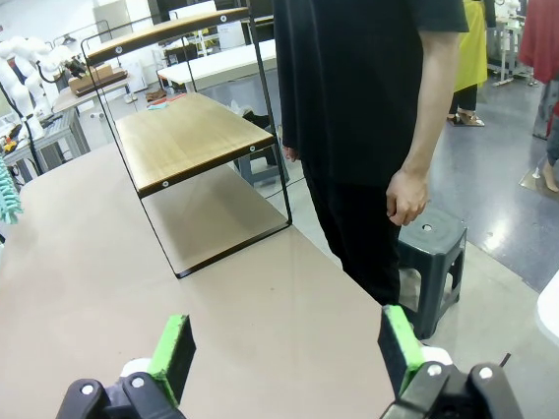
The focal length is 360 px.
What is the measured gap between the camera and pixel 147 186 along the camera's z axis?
1.428 feet

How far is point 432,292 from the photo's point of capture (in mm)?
1127

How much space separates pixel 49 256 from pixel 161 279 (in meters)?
0.309

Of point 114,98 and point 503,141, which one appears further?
point 114,98

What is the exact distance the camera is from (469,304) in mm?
1269

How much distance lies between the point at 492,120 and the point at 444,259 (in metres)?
2.243

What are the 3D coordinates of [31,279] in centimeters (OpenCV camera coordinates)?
(-48.9, 13.6, 56.9)

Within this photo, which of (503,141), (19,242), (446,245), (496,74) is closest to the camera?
(19,242)

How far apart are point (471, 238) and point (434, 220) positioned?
567mm

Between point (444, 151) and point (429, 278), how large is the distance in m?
1.538

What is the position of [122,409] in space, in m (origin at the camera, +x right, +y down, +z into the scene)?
(-0.046, 0.058, 0.085)

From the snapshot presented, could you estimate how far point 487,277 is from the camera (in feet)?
4.451

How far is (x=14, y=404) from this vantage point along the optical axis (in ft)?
1.123

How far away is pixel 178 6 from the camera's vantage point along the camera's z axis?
634.0cm

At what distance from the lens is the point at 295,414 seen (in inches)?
12.78

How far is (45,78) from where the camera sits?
1976 mm

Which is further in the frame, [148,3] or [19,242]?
[148,3]

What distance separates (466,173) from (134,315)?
7.093ft

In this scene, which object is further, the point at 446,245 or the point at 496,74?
the point at 496,74

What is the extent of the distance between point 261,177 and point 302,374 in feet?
6.985

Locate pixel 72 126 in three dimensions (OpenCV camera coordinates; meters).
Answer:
(-1.502, -0.615, 2.229)

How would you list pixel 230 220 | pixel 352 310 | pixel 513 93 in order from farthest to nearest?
pixel 513 93
pixel 230 220
pixel 352 310

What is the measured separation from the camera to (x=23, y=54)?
5.829 ft
